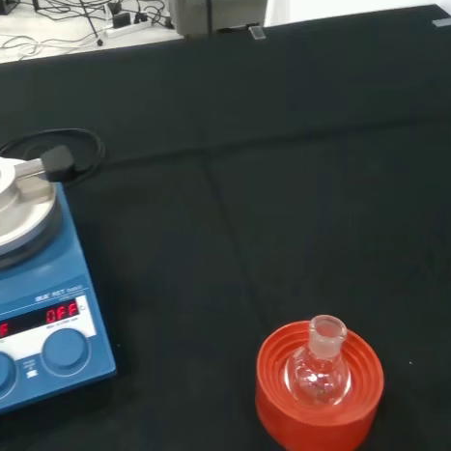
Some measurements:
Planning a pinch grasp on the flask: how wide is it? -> 42 mm
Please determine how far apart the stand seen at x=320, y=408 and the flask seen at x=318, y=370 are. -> 30 mm
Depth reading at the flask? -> 448 mm
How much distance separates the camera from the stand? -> 452 mm
